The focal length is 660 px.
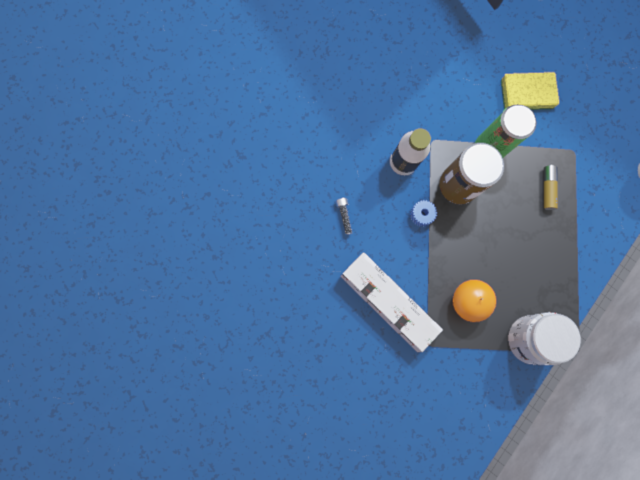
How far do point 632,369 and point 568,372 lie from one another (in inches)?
12.50

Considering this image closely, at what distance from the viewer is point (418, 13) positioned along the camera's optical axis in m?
1.12

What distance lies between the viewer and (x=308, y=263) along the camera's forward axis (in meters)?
1.04

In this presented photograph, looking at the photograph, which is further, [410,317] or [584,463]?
[584,463]

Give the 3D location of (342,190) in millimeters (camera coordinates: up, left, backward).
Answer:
(79, -36, -1060)

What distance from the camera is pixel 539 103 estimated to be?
108.7 cm

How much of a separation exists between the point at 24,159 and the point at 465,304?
2.341ft

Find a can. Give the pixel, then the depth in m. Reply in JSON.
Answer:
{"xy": [471, 173], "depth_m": 0.952}

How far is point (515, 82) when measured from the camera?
1.09 m

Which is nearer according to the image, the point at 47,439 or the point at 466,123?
the point at 47,439

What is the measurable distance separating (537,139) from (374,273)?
368 millimetres

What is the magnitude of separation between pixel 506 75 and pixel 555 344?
1.465 feet

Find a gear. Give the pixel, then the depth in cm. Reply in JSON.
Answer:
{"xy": [426, 210], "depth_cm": 104.8}

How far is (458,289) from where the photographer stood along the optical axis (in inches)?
39.73

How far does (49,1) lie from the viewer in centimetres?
107.4

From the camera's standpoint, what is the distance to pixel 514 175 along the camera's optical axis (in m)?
1.09

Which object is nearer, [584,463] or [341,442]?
[341,442]

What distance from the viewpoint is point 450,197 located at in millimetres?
1049

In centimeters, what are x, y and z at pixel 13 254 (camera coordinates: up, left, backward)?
(-2.2, 46.4, -100.2)
